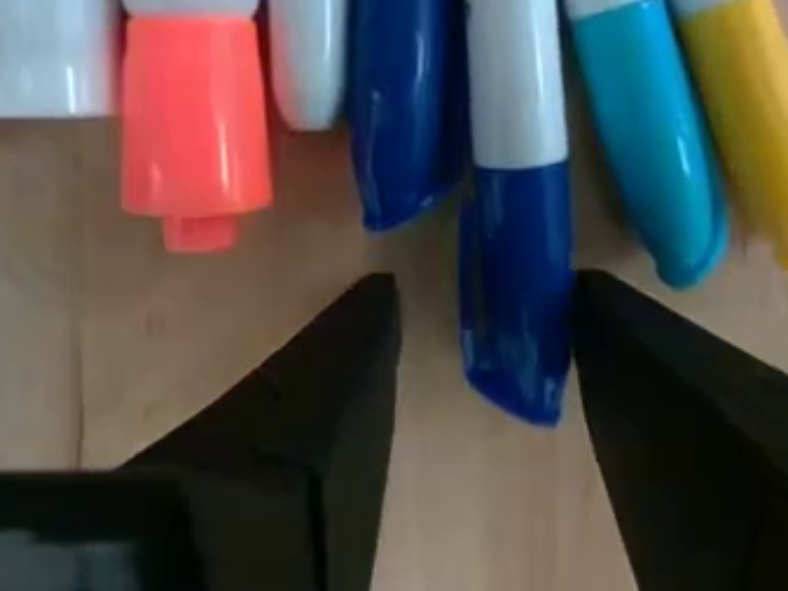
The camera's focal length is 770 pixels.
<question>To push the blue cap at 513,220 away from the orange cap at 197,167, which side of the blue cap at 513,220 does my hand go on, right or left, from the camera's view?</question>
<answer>Left.</answer>
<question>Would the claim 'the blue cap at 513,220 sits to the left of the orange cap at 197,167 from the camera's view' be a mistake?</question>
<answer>Yes.</answer>
